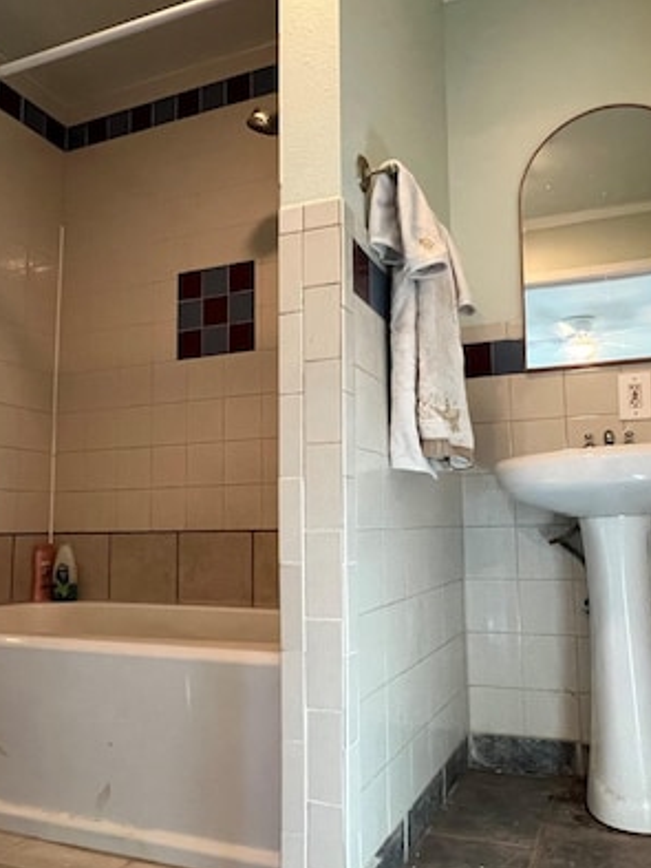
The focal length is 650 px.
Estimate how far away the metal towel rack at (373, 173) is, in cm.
131.9
